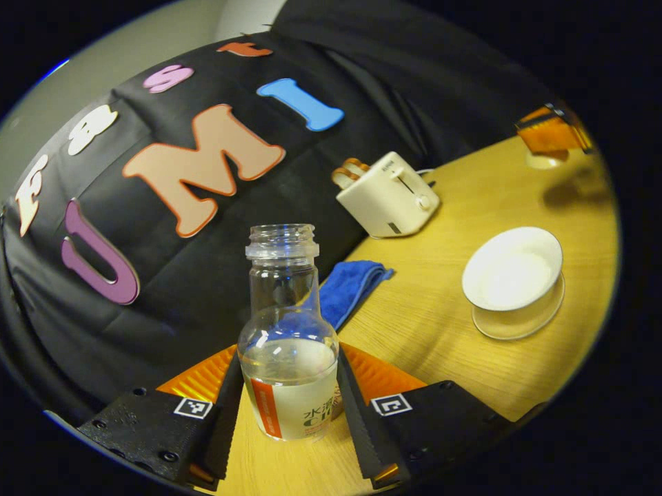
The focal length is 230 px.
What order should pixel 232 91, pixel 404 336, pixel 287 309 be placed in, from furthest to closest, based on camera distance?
pixel 232 91 > pixel 404 336 > pixel 287 309

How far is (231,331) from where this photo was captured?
0.487 metres

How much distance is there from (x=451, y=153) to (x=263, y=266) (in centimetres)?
76.8

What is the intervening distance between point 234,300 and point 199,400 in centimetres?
47.6

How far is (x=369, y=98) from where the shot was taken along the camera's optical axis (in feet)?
1.973

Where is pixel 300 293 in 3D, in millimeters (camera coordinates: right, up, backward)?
(-15, -26, -105)

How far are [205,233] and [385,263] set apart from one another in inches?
16.24

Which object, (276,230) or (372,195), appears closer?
(276,230)

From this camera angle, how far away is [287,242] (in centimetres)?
10.2

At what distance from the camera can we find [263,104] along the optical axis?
19.74 inches

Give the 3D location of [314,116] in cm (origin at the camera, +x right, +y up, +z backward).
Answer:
(-3.0, 44.8, -55.1)

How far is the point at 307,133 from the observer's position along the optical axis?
0.549 meters

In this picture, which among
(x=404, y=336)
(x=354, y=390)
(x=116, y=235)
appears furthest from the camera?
(x=116, y=235)

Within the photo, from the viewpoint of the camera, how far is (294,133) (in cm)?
53.6

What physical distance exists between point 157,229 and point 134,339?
1.211 ft

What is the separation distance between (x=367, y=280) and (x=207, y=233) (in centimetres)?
37.7

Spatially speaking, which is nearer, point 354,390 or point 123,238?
point 354,390

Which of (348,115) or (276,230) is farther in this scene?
(348,115)

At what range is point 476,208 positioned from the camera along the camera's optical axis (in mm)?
342

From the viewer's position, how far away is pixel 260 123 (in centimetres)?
50.0

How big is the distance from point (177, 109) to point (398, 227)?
693mm

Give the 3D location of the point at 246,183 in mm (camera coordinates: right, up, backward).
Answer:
(-202, 183, -493)

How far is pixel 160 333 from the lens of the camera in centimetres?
41.2
